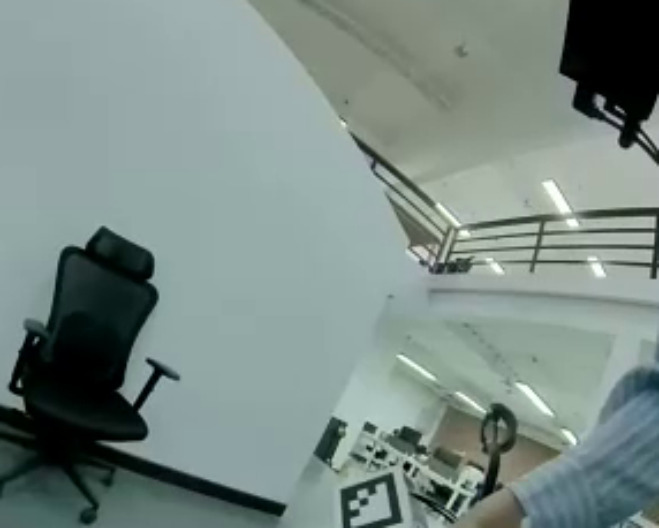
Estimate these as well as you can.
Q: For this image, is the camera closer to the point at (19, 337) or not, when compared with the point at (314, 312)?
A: Yes
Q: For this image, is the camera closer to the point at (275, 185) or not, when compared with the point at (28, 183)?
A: No
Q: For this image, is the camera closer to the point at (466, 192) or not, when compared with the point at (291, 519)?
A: No
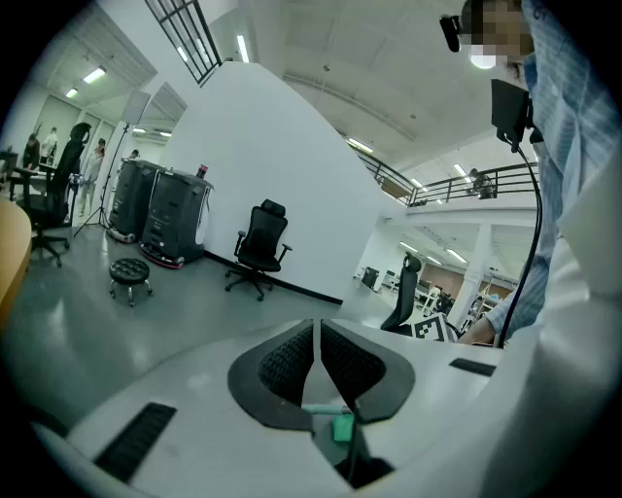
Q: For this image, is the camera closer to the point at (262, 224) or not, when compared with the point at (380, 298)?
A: Yes
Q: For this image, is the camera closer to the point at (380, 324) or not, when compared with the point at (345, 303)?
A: Yes
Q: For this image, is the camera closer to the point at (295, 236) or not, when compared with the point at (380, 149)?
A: Yes
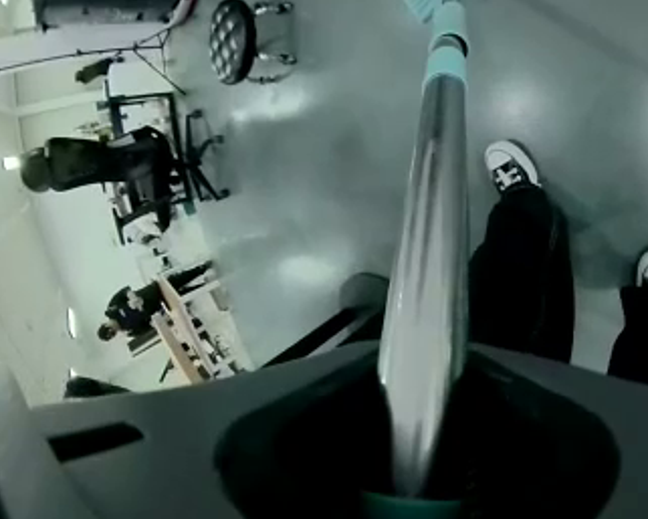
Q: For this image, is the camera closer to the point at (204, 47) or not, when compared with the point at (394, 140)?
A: No
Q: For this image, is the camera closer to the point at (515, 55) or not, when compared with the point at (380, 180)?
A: Yes
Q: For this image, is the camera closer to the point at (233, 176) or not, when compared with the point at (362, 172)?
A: No
